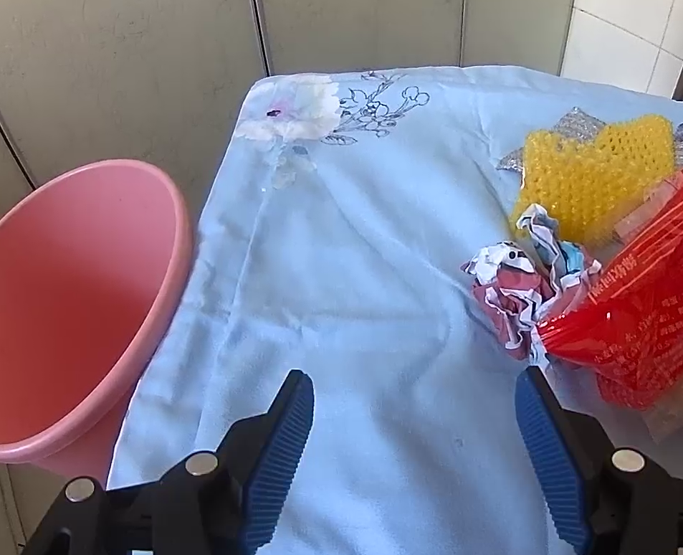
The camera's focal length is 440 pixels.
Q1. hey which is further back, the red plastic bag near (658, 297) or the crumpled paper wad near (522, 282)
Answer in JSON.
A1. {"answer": "crumpled paper wad"}

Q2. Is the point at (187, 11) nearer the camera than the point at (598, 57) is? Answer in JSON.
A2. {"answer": true}

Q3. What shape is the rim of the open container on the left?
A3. Round, like an oval from here

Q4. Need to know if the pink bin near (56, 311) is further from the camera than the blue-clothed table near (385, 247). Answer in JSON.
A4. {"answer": true}

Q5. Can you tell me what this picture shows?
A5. A two-fingered gripper reaches over a light blue cloth with crumpled paper, yellow bubbly material and red plastic on the right, and a pink bin stands to the left.

